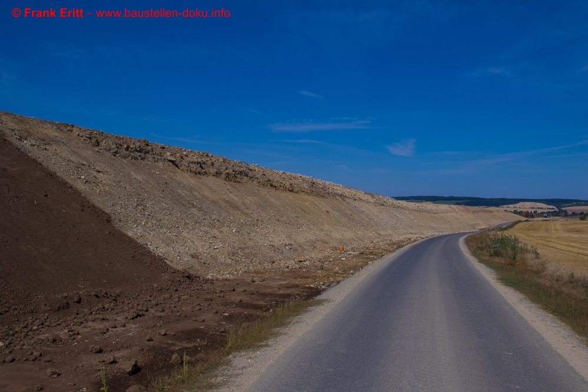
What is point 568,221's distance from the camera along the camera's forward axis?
215 feet

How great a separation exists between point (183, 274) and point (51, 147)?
1042 cm

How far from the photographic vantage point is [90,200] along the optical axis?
47.2 ft

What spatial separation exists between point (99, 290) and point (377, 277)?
9753mm

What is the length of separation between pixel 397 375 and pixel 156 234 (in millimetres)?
12532

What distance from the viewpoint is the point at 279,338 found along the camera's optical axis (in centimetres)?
675

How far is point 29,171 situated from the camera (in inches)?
513

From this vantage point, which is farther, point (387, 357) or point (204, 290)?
point (204, 290)

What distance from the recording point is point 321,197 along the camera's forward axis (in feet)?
139

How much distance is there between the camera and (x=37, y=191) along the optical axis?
12.0m

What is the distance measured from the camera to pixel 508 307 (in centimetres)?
908

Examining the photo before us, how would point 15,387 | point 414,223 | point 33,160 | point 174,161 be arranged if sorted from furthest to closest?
point 414,223
point 174,161
point 33,160
point 15,387

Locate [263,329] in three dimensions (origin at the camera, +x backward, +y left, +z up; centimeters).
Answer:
(-731, 64, -281)

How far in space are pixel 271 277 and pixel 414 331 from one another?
8.20m

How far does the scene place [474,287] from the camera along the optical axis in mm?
11836

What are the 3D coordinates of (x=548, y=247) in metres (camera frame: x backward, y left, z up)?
(-27.92, -20.44, -4.10)

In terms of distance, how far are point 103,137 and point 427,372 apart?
74.9ft

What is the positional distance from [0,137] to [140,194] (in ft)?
19.7

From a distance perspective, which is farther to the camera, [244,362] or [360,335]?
[360,335]

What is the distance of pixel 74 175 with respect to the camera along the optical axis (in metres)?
15.6

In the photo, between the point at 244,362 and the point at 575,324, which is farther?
the point at 575,324

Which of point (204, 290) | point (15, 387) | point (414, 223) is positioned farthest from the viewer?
point (414, 223)

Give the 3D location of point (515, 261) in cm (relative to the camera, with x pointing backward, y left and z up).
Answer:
(-1842, -1174, -345)
